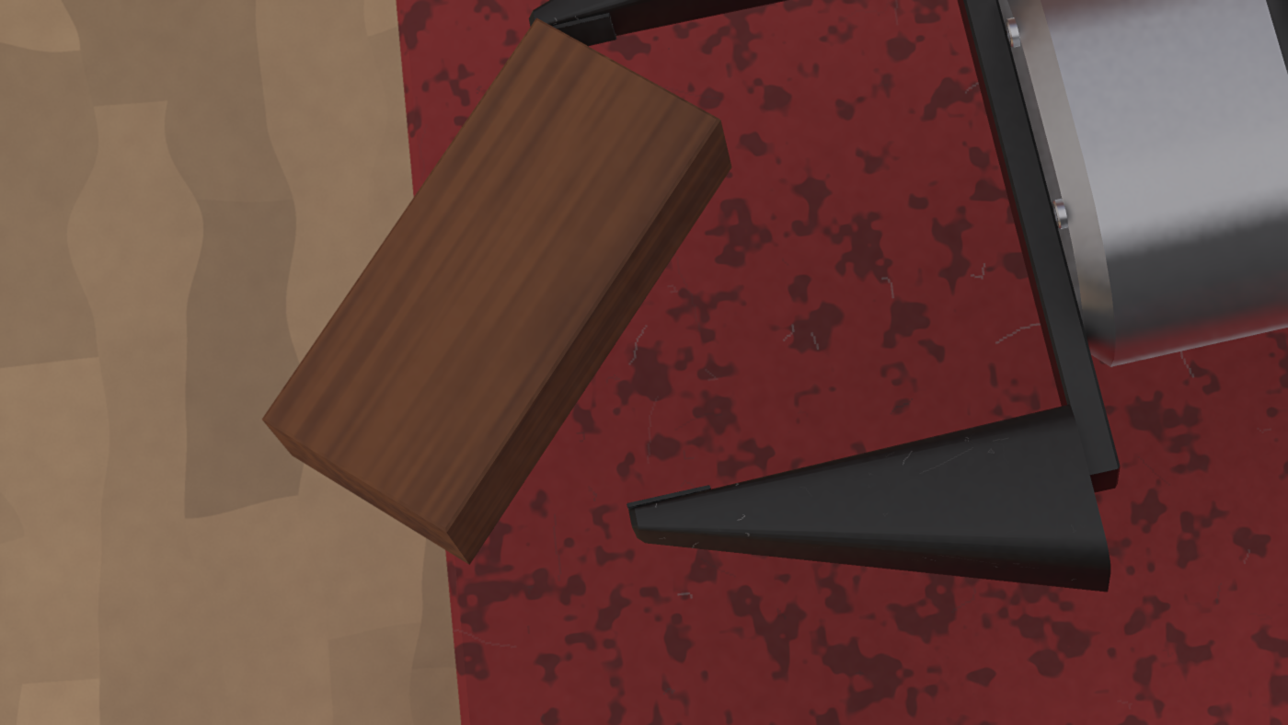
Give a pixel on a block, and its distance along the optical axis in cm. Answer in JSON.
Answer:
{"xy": [501, 289], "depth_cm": 50.8}

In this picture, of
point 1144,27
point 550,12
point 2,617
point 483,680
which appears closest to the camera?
point 1144,27

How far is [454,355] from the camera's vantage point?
1.657 feet

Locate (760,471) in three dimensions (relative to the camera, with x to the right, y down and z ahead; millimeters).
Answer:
(25, 23, 627)

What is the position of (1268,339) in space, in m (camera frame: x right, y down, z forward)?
(0.135, -0.005, 0.632)

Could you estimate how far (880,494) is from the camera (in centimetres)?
49.1

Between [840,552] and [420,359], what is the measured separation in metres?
0.079

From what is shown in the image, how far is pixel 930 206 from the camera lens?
0.638 meters

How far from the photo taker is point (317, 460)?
1.678 ft

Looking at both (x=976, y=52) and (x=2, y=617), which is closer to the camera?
(x=976, y=52)

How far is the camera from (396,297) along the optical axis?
20.06 inches

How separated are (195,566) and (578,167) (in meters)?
0.837

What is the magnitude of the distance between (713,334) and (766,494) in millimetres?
140

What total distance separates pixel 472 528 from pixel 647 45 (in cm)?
17.2

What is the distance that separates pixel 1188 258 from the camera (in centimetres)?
48.6

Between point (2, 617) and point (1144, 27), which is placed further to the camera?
point (2, 617)

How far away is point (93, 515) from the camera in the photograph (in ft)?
4.340

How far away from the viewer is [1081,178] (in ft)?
1.592
